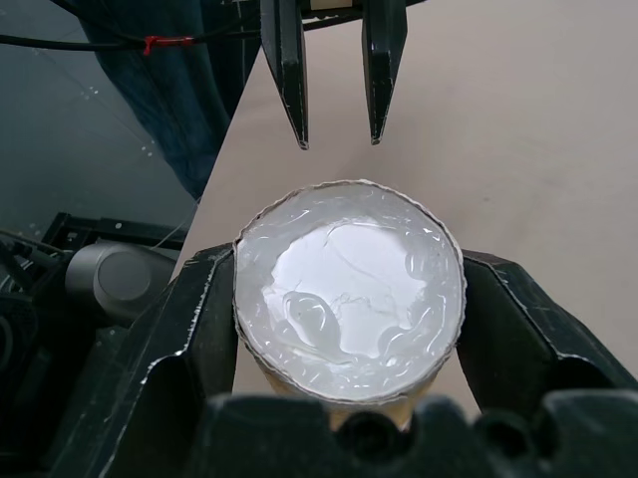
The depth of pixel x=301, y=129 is 5.7 inches.
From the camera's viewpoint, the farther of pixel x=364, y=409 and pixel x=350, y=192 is pixel x=350, y=192.
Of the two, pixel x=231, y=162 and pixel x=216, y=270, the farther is pixel x=231, y=162.
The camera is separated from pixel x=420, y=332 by 3.3 inches.
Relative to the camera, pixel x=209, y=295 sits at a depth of 2.9 inches.
